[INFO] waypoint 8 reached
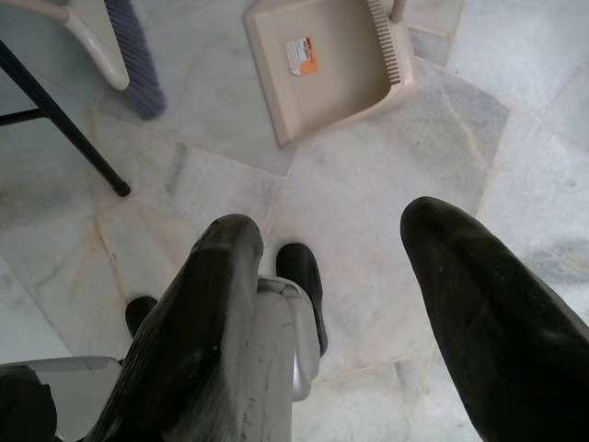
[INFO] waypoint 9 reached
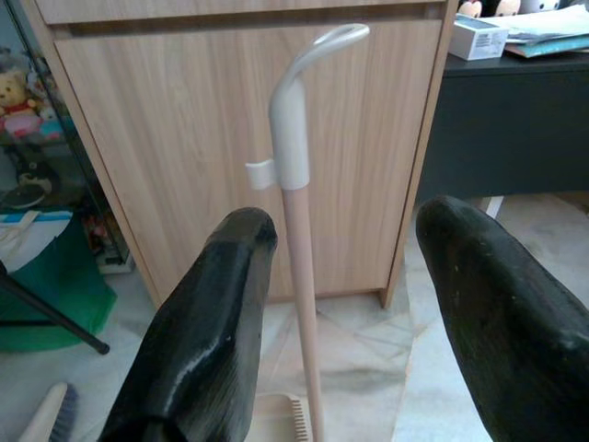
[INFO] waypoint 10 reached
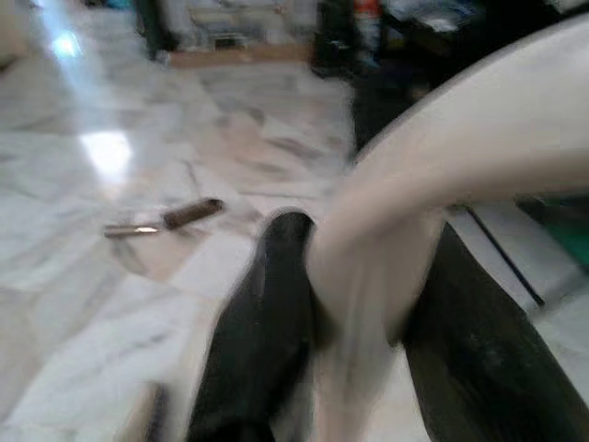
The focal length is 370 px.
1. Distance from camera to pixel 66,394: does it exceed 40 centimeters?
yep
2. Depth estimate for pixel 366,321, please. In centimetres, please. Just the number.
6.7
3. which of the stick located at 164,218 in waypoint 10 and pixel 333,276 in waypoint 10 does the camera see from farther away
stick located at 164,218 in waypoint 10
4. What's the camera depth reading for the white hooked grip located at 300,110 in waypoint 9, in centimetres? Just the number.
18.1
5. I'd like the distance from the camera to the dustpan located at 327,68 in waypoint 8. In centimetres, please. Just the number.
62.0
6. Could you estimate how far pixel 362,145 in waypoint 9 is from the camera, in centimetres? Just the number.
63.7
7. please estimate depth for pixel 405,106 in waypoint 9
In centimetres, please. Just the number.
60.0
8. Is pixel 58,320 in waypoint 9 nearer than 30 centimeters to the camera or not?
nope
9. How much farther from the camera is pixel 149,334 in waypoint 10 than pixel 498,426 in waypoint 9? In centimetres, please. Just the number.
82.6
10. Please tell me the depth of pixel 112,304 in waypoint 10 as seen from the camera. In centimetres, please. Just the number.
95.3
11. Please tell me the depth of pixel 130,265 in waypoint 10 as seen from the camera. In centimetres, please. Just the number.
104.8
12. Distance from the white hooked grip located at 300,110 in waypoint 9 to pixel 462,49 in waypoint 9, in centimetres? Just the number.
76.8
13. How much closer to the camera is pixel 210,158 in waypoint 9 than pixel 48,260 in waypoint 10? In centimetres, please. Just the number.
43.9
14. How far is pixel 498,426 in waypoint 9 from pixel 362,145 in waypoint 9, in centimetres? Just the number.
59.6
